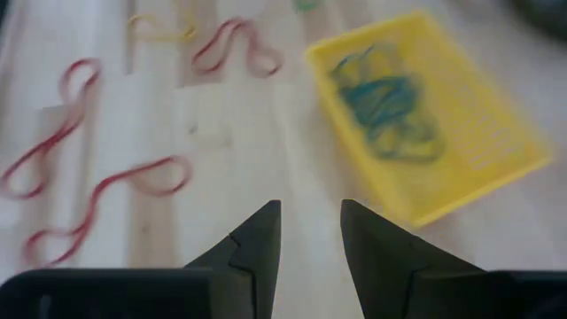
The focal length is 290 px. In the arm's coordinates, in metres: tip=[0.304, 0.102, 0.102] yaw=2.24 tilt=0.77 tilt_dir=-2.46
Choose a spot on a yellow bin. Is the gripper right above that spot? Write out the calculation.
Yellow bin: pixel (497, 150)
Spot straight below the gripper: (300, 249)
Offset right in the image ≈ 0.148 m
Offset up in the image ≈ 0.068 m
Image right, in the arm's axes = (cos(yaw), sin(yaw)) = (cos(2.24), sin(2.24)) = (-0.620, 0.784)
Image up, in the arm's axes = (-sin(yaw), cos(yaw)) = (-0.784, -0.620)
Move = offset right × image right + offset up × image up = 0.148 × (-0.620, 0.784) + 0.068 × (-0.784, -0.620) = (-0.145, 0.074) m
Goal = tip + move = (0.304, 0.102) + (-0.145, 0.074) = (0.159, 0.176) m
Distance to move = √((-0.145)² + 0.074²) = 0.163 m
Lined up (within 0.02 m)? 0.163 ≥ 0.02, so no
